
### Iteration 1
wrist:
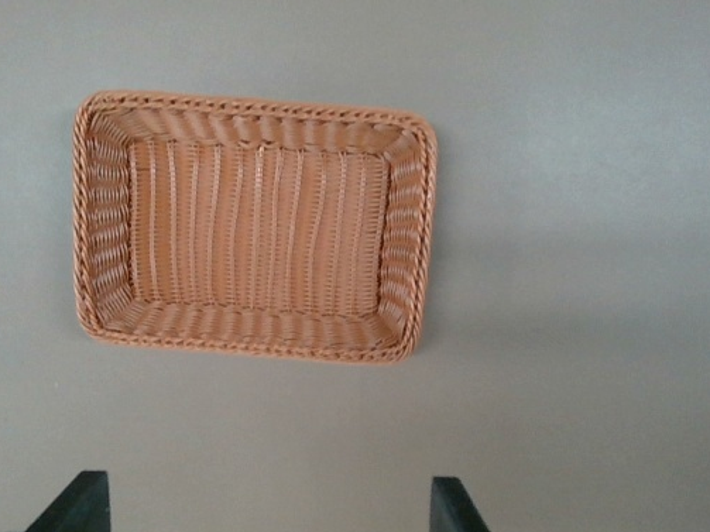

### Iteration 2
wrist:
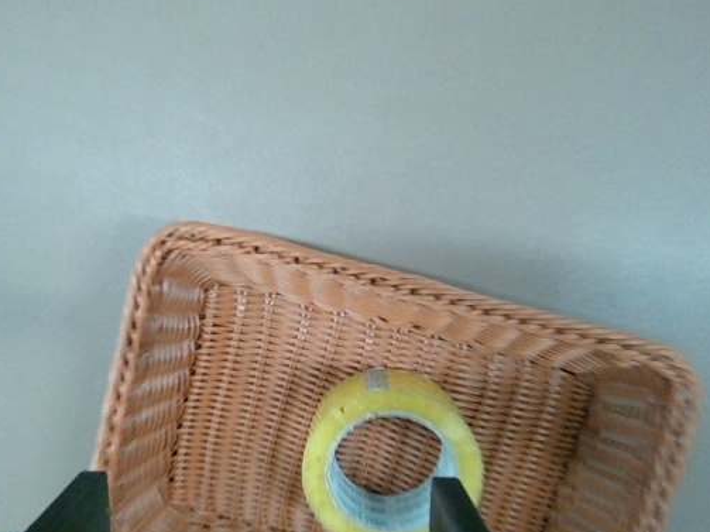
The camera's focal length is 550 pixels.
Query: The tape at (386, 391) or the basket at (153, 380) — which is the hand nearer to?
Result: the tape
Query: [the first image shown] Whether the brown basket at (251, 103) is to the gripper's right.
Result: no
